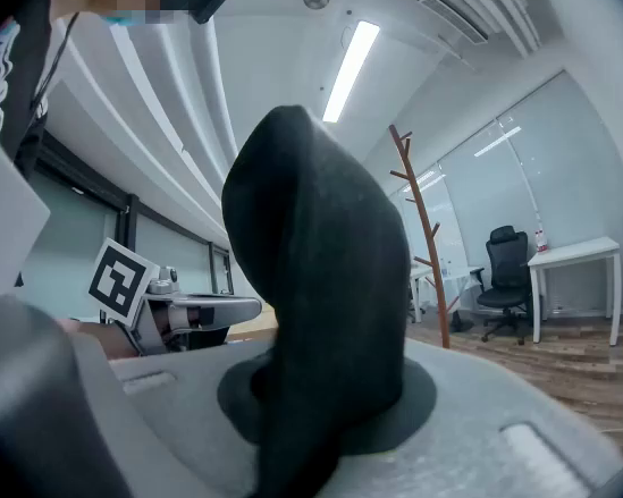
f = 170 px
The surface at (396, 160) — depth in feet? Digits only. Answer: 9.9
Depth reading at the surface at (405, 118) in feet? Digits only. Answer: 8.1
does the surface at (365, 125) exceed 12 feet in distance from the camera Answer: no
